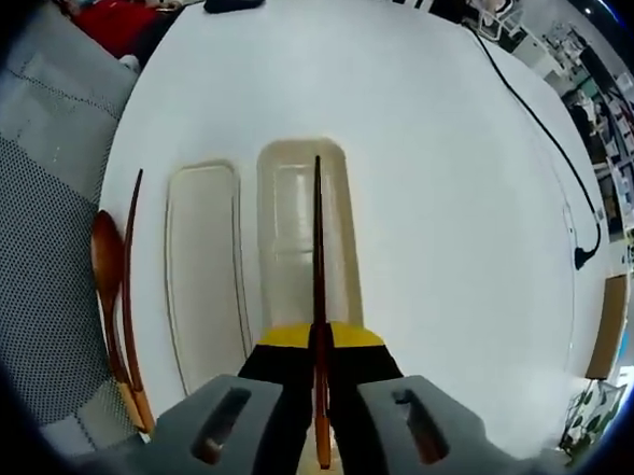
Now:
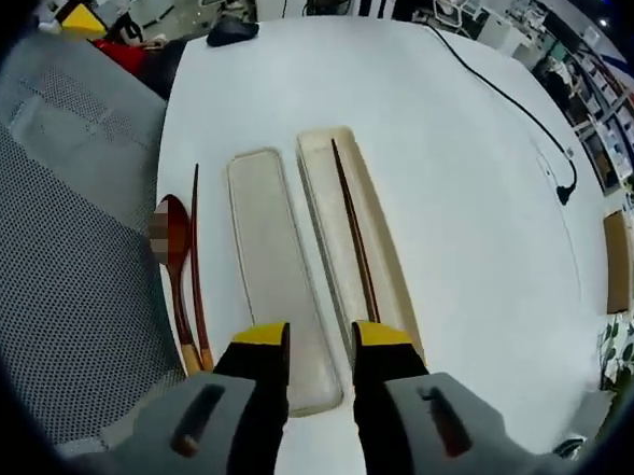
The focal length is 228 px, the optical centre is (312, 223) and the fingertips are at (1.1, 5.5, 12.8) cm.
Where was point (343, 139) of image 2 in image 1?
[329, 159]
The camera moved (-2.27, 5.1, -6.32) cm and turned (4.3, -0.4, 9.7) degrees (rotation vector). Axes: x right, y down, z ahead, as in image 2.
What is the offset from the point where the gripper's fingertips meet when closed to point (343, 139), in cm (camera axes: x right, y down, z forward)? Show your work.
In image 1: (329, 159)
Lens distortion: too large to triangulate
Depth by eye ≈ 20.8 cm
Right of the camera ≈ 3.0 cm
Down from the camera ≈ -8.1 cm
Offset = (right, down, depth) - fingertips = (3.0, -8.1, 20.8) - (1.1, 5.5, 12.8) = (1.9, -13.6, 8.0) cm
Is that point where the fingertips would close? no
